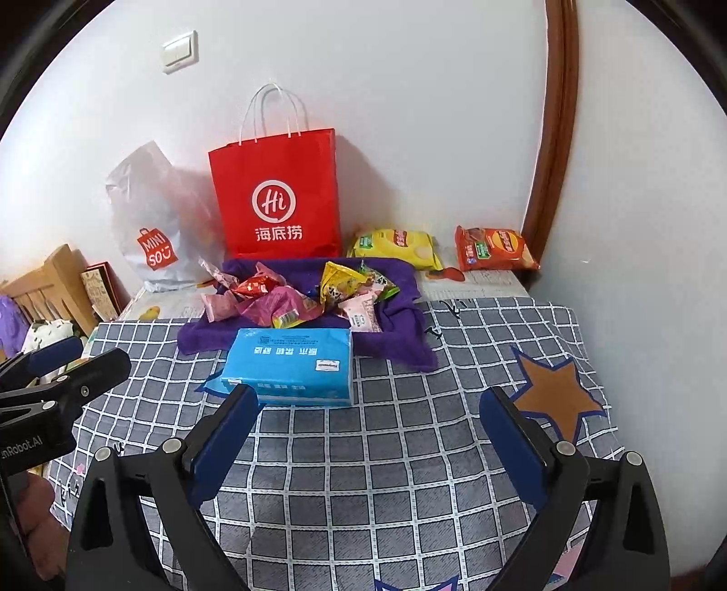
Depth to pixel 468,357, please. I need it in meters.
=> 0.38
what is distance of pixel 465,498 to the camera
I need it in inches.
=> 9
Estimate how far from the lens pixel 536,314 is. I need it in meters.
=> 0.45
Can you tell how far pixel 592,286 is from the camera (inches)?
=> 17
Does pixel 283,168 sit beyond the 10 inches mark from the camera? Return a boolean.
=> true
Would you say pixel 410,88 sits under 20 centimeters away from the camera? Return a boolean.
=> false
